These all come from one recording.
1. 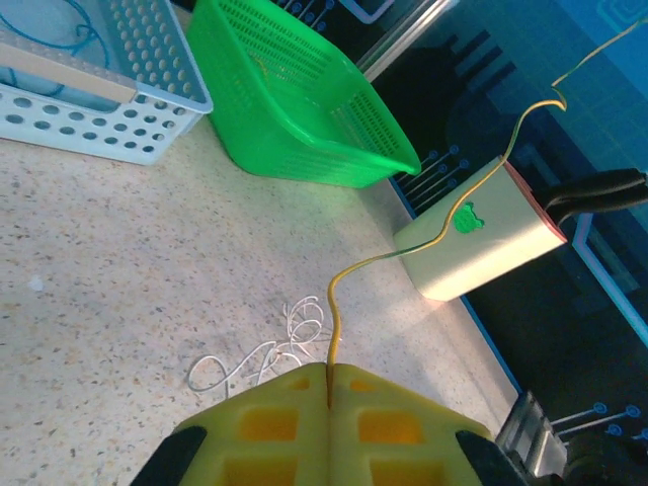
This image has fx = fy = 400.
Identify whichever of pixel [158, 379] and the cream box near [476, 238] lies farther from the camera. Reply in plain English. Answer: The more distant is the cream box near [476, 238].
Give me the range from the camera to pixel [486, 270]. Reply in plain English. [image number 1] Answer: Approximately 57.2 centimetres.
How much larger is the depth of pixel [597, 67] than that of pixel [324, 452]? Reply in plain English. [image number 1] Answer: It's 59.0 centimetres deeper.
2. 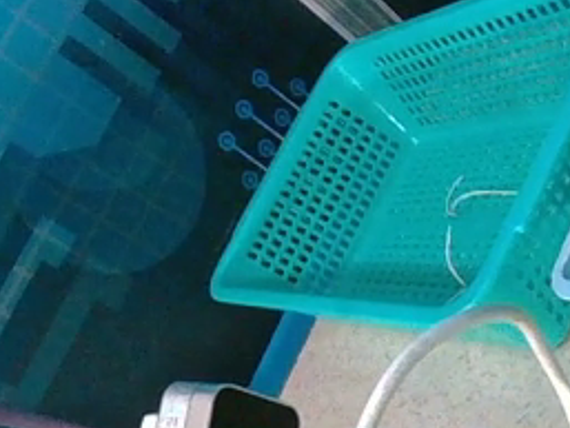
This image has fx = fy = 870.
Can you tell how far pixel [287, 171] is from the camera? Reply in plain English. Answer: 77.7 centimetres.
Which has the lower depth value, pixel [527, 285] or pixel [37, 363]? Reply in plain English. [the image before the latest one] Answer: Pretty sure it's pixel [37, 363].
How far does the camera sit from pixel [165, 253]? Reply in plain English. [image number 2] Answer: Its depth is about 80.9 centimetres.
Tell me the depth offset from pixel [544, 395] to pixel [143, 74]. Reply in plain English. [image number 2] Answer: Estimated 29.8 centimetres.
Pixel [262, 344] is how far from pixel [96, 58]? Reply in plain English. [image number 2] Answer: Straight line: 30.4 centimetres.
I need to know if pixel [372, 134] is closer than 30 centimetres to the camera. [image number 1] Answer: nope
